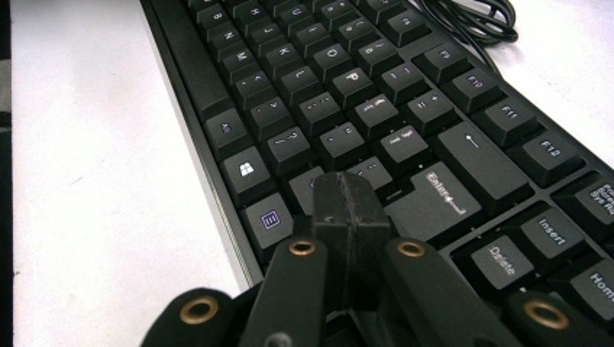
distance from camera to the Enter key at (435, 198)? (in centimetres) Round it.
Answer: 11 centimetres.
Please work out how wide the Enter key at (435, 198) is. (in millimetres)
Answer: Around 27 millimetres across.
